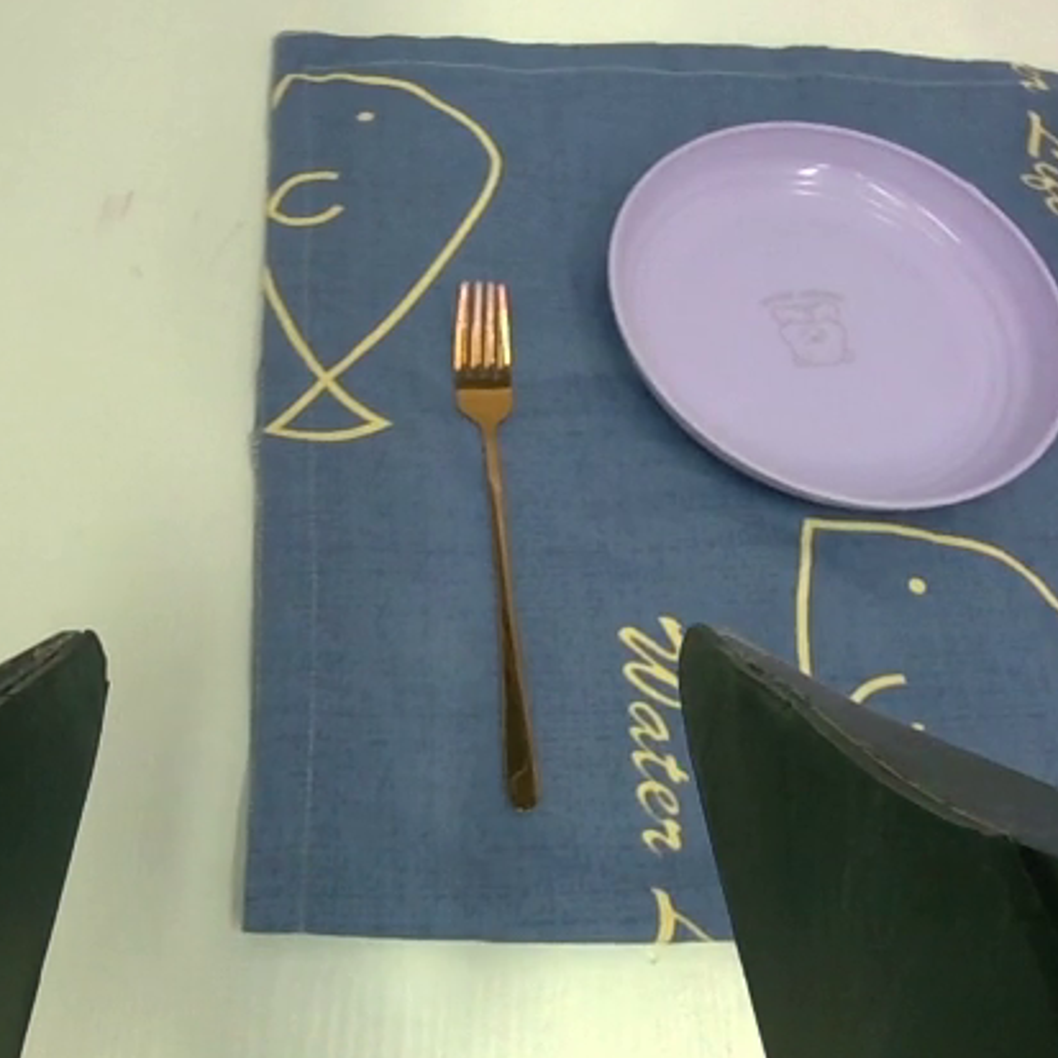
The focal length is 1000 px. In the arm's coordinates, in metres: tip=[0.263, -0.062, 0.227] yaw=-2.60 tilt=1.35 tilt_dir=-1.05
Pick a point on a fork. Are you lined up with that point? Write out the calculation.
Fork: at (485, 308)
Spot straight below the gripper: (336, 871)
Offset right in the picture: about 0.057 m
Offset up in the picture: about 0.232 m
Picture right, in the arm's axes = (cos(yaw), sin(yaw)) = (cos(-2.60), sin(-2.60)) = (-0.857, -0.516)
Picture up, in the arm's axes = (-sin(yaw), cos(yaw)) = (0.516, -0.857)
Move = offset right * picture right + offset up * picture up = 0.057 * (-0.857, -0.516) + 0.232 * (0.516, -0.857) = (0.071, -0.228) m
Target = tip + move = (0.263, -0.062) + (0.071, -0.228) = (0.334, -0.290) m
Length of the move = sqrt(0.071^2 + (-0.228)^2) = 0.239 m
Lined up (within 0.02 m)? 0.239 >= 0.02, so no
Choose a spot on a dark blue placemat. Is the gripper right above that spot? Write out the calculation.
Dark blue placemat: at (1015, 621)
Spot straight below the gripper: (336, 871)
Offset right in the picture: about 0.261 m
Offset up in the picture: about 0.096 m
Picture right, in the arm's axes = (cos(yaw), sin(yaw)) = (cos(-2.60), sin(-2.60)) = (-0.857, -0.516)
Picture up, in the arm's axes = (-sin(yaw), cos(yaw)) = (0.516, -0.857)
Move = offset right * picture right + offset up * picture up = 0.261 * (-0.857, -0.516) + 0.096 * (0.516, -0.857) = (-0.174, -0.217) m
Target = tip + move = (0.263, -0.062) + (-0.174, -0.217) = (0.089, -0.279) m
Length of the move = sqrt((-0.174)^2 + (-0.217)^2) = 0.278 m
Lined up (within 0.02 m)? 0.278 >= 0.02, so no
